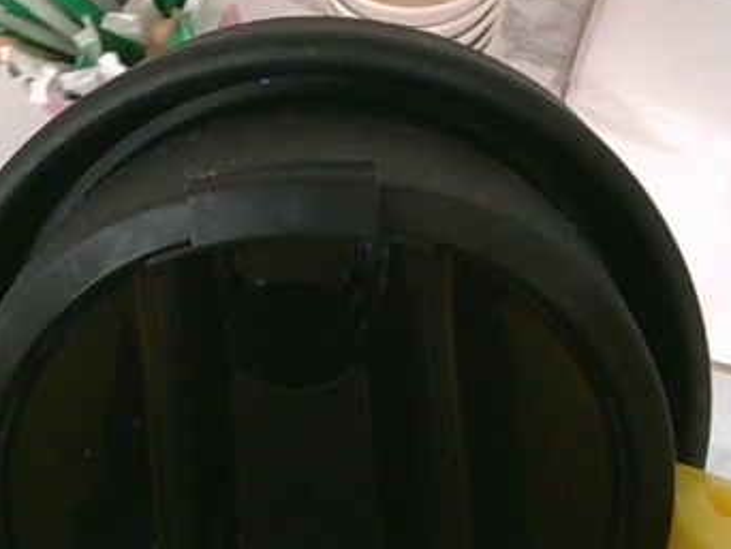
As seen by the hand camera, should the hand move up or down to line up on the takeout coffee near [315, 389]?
Up
